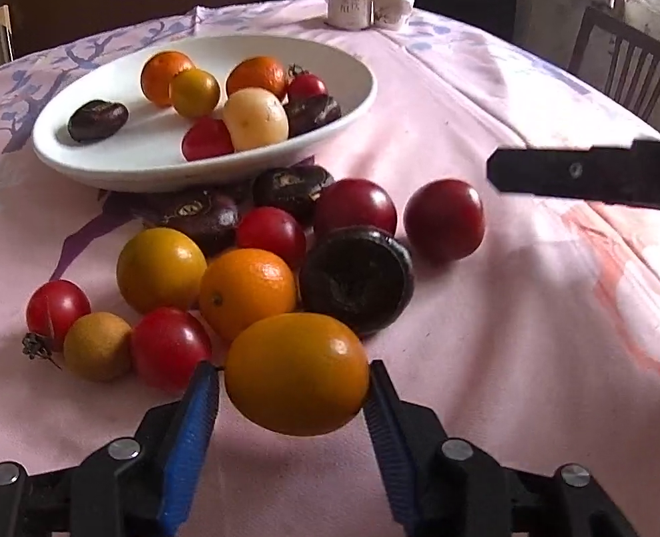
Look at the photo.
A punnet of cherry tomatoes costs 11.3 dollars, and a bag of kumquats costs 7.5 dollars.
Checking: how far is the orange-yellow fruit at pixel (299, 373) from my camera right now in meters?
Answer:
0.101 m.
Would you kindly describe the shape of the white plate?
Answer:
The white plate looks oval.
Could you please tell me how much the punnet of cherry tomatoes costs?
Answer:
The punnet of cherry tomatoes costs 11.3 dollars.
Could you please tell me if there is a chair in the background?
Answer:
Yes, there is.
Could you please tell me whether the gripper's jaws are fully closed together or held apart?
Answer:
The jaws are held apart, with an orange-yellow fruit between them.
The spot at pixel (394, 2) vs pixel (87, 324): is the first one nearer the camera?
Answer:
Nope.
I want to know how far pixel (38, 487) is from the camera. In meters, please.
Answer:
0.059 m.
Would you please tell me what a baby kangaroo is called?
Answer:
A baby kangaroo is called a joey.
